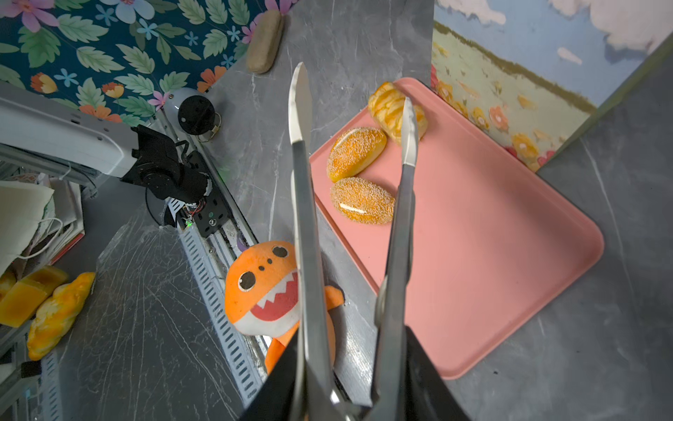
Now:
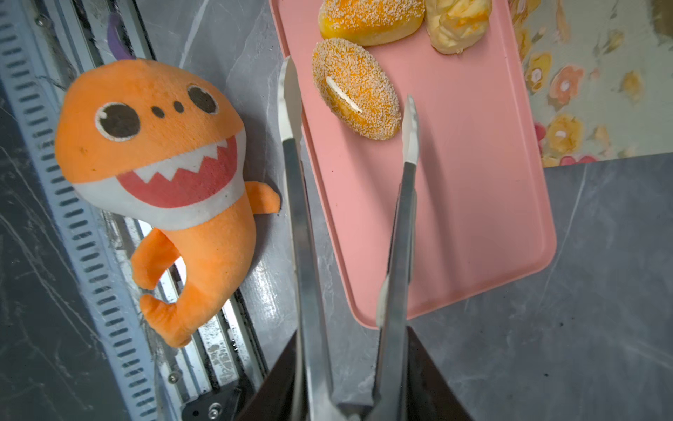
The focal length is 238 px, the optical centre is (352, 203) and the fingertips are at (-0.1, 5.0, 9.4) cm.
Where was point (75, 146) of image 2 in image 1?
[232, 301]
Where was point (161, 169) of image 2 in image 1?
[268, 297]
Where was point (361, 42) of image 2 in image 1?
[354, 173]
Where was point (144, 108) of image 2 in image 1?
[255, 269]
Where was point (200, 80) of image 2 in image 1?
[277, 241]
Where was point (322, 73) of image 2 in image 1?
[337, 203]
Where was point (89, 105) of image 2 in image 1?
[235, 279]
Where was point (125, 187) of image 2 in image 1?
[254, 315]
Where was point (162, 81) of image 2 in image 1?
[260, 252]
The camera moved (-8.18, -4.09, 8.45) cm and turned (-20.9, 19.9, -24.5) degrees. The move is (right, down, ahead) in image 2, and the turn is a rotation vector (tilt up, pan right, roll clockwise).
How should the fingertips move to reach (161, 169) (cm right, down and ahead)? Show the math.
Same point in image 1: (268, 297)
Lens distortion: small, but non-square pixels can throw off triangulation
Depth by eye ~ 16.3 cm
Right of the camera ~ -13.3 cm
Down from the camera ~ -2.2 cm
Offset = (right, down, depth) - fingertips = (-13.3, -2.2, 16.3) - (-0.1, 5.0, 9.4) = (-13.2, -7.2, 6.9) cm
Between the fingers? no
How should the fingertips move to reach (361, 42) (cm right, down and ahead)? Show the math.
Same point in image 1: (354, 173)
Lens distortion: small
Corrected for the turn = (354, 173) rotated by (20.9, -19.9, 24.5) degrees = (301, 59)
Shift in x = 301 - 361 = -60 px
Pixels from centre = 301 - 352 = -51 px
Depth = (focal length * move right - pixels from centre * move ahead) / shift = (238 * (-8.18) - (-51) * 8.45) / (-60) = (-1946.84 - (-430.95)) / (-60) = -1515.89 / (-60) = 25.3 cm
Right of the camera ~ 1.0 cm
Down from the camera ~ -16.0 cm
Offset = (right, down, depth) - fingertips = (1.0, -16.0, 25.3) - (-0.1, 5.0, 9.4) = (1.1, -21.0, 15.9) cm
Between the fingers? no
